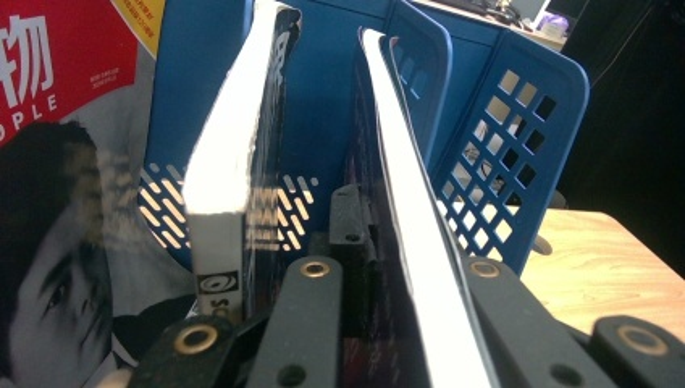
Work out how far the spot at column 664, row 259 is from the camera's viewpoint. (in millimetres) No need to be exact.
Answer:
~1249 millimeters
From the camera's viewpoint, is the spot at column 655, row 57 closer in than the spot at column 126, row 332?
Answer:
No
Which has the larger depth value, the spot at column 496, row 94 or the spot at column 65, row 109?
Answer:
The spot at column 496, row 94
Please determine how far apart the spot at column 126, row 332 and the spot at column 65, row 109 are. (in millimetres) No need to be exact.
Answer:
~149 millimeters
The spot at column 128, row 288 — depth, in millimetres? No need to be exact.
Answer:
~232 millimeters
Depth of the spot at column 75, row 44 from the viewer, in millimetres? No need to be exact.
Answer:
~143 millimeters
